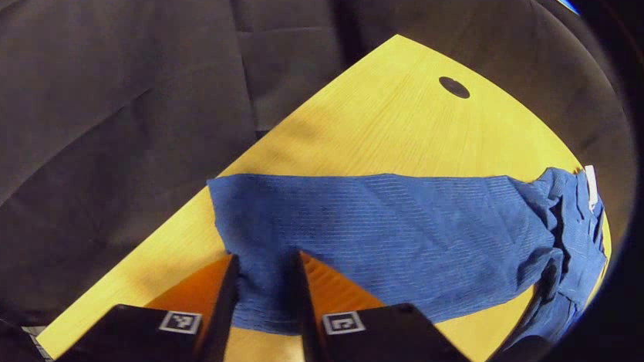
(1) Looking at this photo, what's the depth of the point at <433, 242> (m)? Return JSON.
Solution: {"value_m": 0.168}
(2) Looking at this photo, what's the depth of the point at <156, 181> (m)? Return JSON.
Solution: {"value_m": 0.450}
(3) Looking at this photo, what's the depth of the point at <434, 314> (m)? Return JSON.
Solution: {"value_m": 0.132}
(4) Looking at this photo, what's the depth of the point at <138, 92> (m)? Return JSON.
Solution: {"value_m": 0.311}
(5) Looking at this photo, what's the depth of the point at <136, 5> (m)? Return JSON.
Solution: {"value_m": 0.203}
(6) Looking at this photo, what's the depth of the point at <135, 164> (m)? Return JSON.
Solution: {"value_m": 0.386}
